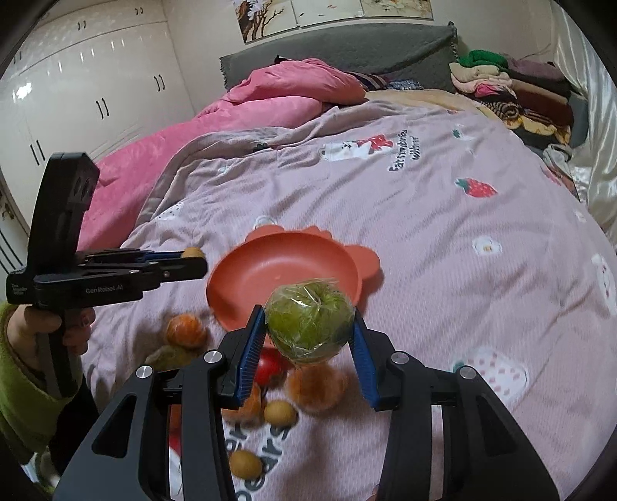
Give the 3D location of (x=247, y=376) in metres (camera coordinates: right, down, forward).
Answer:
(-0.021, 0.045, 0.077)

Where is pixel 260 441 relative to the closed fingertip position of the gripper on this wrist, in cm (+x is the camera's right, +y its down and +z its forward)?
(-3.6, 10.7, 0.8)

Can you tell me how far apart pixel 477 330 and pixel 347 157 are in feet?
1.246

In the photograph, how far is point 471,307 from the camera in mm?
161

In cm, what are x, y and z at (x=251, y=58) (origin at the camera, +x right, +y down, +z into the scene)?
(-48.9, -176.4, 153.9)

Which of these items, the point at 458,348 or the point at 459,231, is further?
the point at 459,231

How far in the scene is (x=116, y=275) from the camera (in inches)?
4.23

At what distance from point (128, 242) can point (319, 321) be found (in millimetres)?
442

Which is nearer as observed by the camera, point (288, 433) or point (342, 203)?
point (288, 433)

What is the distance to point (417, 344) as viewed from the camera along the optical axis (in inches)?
6.07

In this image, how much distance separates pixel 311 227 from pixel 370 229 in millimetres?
68

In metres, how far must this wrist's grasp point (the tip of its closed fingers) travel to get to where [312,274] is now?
0.110

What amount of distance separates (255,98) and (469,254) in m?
0.912

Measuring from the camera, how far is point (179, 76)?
1919 millimetres

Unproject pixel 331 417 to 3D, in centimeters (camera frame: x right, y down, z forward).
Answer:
(1.8, 11.5, 13.8)

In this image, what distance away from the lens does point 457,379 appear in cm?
6.1

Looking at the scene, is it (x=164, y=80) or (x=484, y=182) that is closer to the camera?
(x=484, y=182)

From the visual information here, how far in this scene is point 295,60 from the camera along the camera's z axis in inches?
58.15

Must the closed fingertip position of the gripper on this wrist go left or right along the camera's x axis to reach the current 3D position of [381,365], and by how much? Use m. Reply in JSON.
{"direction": "right", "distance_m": 0.026}

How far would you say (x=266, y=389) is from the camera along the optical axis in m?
0.168

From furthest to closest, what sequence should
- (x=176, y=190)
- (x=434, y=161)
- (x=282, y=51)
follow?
(x=282, y=51), (x=176, y=190), (x=434, y=161)

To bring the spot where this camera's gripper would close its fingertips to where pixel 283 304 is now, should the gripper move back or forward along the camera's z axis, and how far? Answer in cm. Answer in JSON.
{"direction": "back", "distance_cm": 2.0}

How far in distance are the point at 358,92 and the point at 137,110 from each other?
2249mm

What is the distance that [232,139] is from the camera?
0.466 metres

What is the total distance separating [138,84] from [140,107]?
0.964 feet

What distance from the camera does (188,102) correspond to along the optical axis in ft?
7.146

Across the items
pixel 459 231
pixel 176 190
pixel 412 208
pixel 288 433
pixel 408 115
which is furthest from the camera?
pixel 408 115
